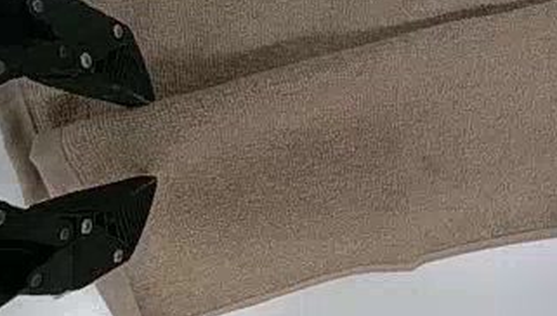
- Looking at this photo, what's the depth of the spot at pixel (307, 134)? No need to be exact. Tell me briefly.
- The camera is 9 inches from the spot at pixel (307, 134).
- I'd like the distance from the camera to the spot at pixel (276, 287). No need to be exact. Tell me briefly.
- The spot at pixel (276, 287) sits about 10 inches away.
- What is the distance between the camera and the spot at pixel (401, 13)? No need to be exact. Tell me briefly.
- Approximately 9 inches.
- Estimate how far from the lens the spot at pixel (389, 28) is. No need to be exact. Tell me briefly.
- 9 inches from the camera.
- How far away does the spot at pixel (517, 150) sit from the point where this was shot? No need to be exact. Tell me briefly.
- Roughly 10 inches.
